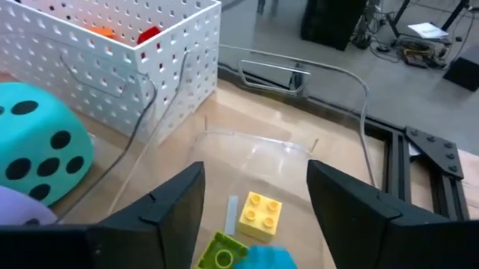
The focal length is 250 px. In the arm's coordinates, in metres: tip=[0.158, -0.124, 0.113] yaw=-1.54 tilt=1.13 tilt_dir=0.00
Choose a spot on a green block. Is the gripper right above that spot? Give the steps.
Green block: at (225, 252)
Going straight down, the gripper lands at: (242, 257)
Gap right in the image ≈ -0.013 m
Gap up in the image ≈ 0.001 m
Image right, in the arm's axes = (cos(yaw), sin(yaw)) = (cos(-1.54), sin(-1.54)) = (0.031, -1.000)
Image up, in the arm's axes = (-sin(yaw), cos(yaw)) = (1.000, 0.031)
Move = gap right · image right + gap up · image up = -0.013 · (0.031, -1.000) + 0.001 · (1.000, 0.031) = (0.001, 0.013) m
Goal = tip + move = (0.158, -0.124) + (0.001, 0.013) = (0.159, -0.111) m
Distance to move = √(0.001² + 0.013²) = 0.013 m
Lined up (within 0.02 m)? 0.013 < 0.02, so yes
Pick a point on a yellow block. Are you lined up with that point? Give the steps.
Yellow block: at (258, 220)
Going straight down, the gripper lands at: (242, 257)
Gap right in the image ≈ 0.015 m
Gap up in the image ≈ 0.033 m
Image right, in the arm's axes = (cos(yaw), sin(yaw)) = (cos(-1.54), sin(-1.54)) = (0.031, -1.000)
Image up, in the arm's axes = (-sin(yaw), cos(yaw)) = (1.000, 0.031)
Move = gap right · image right + gap up · image up = 0.015 · (0.031, -1.000) + 0.033 · (1.000, 0.031) = (0.033, -0.014) m
Goal = tip + move = (0.158, -0.124) + (0.033, -0.014) = (0.191, -0.138) m
Distance to move = √(0.033² + (-0.014)²) = 0.036 m
Lined up (within 0.02 m)? 0.036 ≥ 0.02, so no
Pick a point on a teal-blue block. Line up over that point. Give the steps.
Teal-blue block: at (46, 142)
Going straight down, the gripper lands at: (242, 257)
Gap right in the image ≈ -0.154 m
Gap up in the image ≈ 0.060 m
Image right, in the arm's axes = (cos(yaw), sin(yaw)) = (cos(-1.54), sin(-1.54)) = (0.031, -1.000)
Image up, in the arm's axes = (-sin(yaw), cos(yaw)) = (1.000, 0.031)
Move = gap right · image right + gap up · image up = -0.154 · (0.031, -1.000) + 0.060 · (1.000, 0.031) = (0.055, 0.156) m
Goal = tip + move = (0.158, -0.124) + (0.055, 0.156) = (0.213, 0.032) m
Distance to move = √(0.055² + 0.156²) = 0.165 m
Lined up before the move (within 0.02 m)? 0.165 ≥ 0.02, so no
